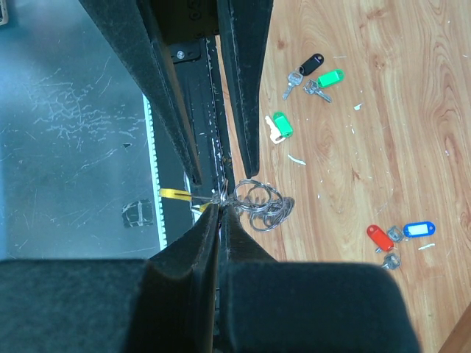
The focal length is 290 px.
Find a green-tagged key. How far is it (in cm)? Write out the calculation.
Pixel: (333, 77)
Opposite edges: (318, 83), (343, 73)
Span in the image = √((343 - 318)² + (83 - 73)²) = 27 px
True span ≈ 4.7 cm
Depth = focal length × true span / span in the image = 290 × 4.7 / 27 = 50.5 cm
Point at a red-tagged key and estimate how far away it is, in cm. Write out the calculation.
Pixel: (375, 232)
Opposite edges: (373, 225), (387, 251)
Span in the image = √((387 - 373)² + (251 - 225)²) = 30 px
True span ≈ 4.5 cm
Depth = focal length × true span / span in the image = 290 × 4.5 / 30 = 43.5 cm
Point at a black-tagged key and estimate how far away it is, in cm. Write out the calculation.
Pixel: (314, 62)
Opposite edges: (301, 73), (322, 55)
Span in the image = √((322 - 301)² + (73 - 55)²) = 28 px
True span ≈ 5.0 cm
Depth = focal length × true span / span in the image = 290 × 5.0 / 28 = 51.8 cm
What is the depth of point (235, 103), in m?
0.115
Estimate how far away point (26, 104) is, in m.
0.558
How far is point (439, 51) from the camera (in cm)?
47.6
